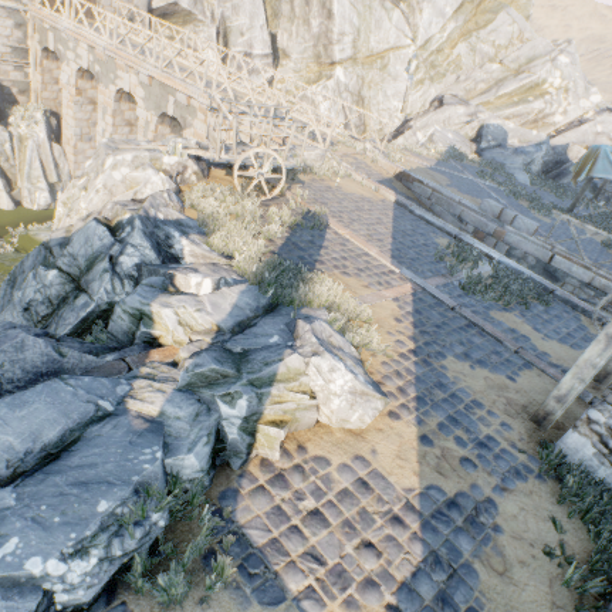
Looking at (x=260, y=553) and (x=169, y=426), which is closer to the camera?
(x=260, y=553)

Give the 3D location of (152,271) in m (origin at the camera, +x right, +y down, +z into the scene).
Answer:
(-2.25, -0.48, 6.76)

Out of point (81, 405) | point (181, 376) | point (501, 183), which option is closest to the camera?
point (81, 405)

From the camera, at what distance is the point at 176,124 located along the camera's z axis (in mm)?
21573

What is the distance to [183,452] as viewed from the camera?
13.4 ft

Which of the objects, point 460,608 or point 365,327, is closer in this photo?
point 460,608

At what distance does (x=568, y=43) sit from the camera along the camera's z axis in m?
31.5

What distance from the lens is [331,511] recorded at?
14.1 ft

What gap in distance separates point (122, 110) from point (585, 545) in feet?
80.0

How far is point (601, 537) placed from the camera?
486 cm

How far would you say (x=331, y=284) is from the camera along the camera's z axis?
7.88 metres

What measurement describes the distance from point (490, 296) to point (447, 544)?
21.5 ft

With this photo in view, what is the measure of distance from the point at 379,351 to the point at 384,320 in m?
1.07

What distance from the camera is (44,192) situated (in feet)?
79.1

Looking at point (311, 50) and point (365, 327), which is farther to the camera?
point (311, 50)

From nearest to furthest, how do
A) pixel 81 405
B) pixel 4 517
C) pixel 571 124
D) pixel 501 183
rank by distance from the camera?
pixel 4 517
pixel 81 405
pixel 501 183
pixel 571 124

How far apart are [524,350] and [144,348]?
6.65m

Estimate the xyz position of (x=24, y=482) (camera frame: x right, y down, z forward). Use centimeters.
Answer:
(-219, 138, 346)

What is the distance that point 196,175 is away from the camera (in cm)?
1051

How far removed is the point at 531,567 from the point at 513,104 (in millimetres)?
32060

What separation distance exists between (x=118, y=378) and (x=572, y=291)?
48.6 feet

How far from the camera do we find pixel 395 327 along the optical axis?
7.75 metres

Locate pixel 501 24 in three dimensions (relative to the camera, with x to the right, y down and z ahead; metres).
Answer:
(13.95, -19.85, 33.82)
